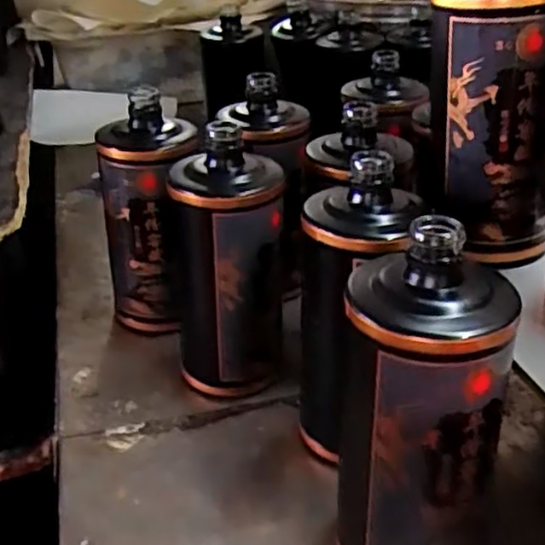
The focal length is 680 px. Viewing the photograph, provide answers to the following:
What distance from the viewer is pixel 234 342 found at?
491 millimetres

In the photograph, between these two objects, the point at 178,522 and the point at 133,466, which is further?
the point at 133,466

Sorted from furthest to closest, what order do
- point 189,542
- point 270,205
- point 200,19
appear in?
point 200,19 → point 270,205 → point 189,542

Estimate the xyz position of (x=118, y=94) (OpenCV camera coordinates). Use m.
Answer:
(-0.237, -0.276, 1.050)

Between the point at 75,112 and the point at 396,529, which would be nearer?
the point at 396,529

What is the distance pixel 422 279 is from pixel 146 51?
870mm

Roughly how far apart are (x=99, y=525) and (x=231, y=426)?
4.43 inches

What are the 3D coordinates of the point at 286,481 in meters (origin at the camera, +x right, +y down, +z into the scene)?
(0.009, 0.134, 0.447)

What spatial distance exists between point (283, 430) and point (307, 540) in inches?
3.61

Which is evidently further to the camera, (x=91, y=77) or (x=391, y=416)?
(x=91, y=77)

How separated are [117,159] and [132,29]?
23.13 inches

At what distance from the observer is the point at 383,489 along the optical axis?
0.33 meters

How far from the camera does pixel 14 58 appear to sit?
1023 mm

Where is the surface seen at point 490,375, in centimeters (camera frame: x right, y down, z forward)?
(9.6, 4.5, 30.3)

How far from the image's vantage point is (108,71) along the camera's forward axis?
108.7 cm

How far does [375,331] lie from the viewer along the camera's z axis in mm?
300

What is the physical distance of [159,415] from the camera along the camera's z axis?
504 millimetres

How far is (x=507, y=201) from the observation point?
0.41 m

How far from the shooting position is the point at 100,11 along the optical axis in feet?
3.43

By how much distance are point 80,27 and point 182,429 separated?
2.340 ft

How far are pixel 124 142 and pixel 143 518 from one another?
27.3cm

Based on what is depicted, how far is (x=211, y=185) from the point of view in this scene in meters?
0.45

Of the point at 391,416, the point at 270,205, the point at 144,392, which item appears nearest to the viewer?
the point at 391,416
